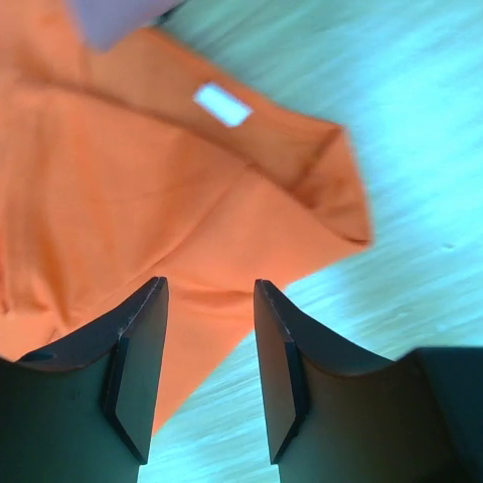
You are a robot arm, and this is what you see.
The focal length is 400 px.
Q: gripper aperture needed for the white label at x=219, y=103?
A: 0.6 in
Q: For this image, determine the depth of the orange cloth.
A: 9.9 in
